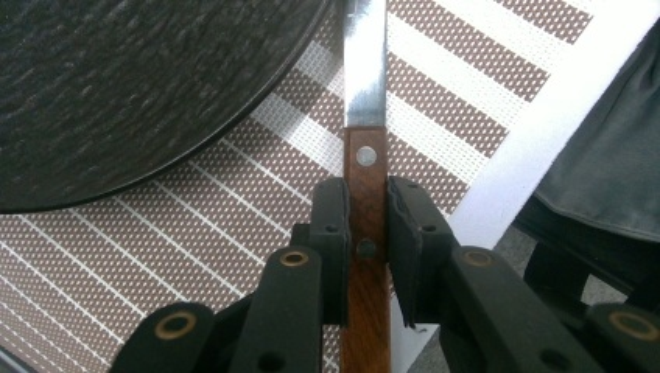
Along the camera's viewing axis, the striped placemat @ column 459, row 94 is 112 millimeters out.
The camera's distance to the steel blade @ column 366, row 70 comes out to 96 millimeters.
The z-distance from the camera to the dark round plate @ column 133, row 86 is 104 millimeters.
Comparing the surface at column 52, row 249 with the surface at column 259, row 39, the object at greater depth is the surface at column 52, row 249.
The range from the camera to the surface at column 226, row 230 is 114 millimeters.
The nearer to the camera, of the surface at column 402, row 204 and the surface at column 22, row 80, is the surface at column 402, row 204.
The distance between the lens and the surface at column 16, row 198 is 97 millimeters.
